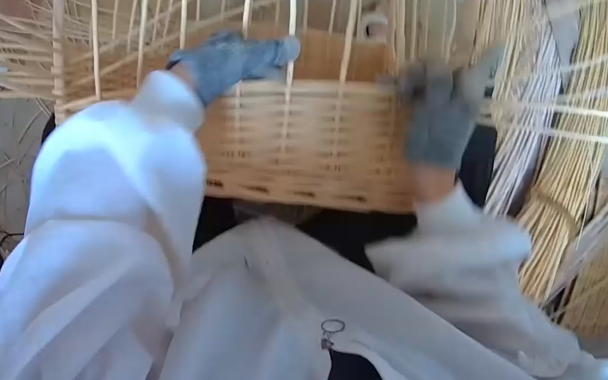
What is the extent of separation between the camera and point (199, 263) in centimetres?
39.6

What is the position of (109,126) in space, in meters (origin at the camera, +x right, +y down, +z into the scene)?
(-0.131, -0.040, 0.210)

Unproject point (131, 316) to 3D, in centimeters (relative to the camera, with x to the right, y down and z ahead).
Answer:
(-12.0, 9.1, 21.6)

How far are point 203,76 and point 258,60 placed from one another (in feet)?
0.187

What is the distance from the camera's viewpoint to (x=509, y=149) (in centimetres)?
82.9

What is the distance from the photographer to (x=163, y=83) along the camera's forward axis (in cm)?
26.0

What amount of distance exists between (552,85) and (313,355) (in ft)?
3.391

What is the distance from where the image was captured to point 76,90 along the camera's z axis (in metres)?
0.372

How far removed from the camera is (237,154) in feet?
1.243

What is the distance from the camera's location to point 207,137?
0.375m

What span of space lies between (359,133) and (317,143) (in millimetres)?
46

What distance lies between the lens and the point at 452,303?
1.082 feet

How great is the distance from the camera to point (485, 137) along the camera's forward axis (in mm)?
415

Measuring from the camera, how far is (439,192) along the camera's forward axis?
30.2 centimetres

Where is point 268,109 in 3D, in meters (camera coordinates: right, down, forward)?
(-0.037, -0.083, 0.358)
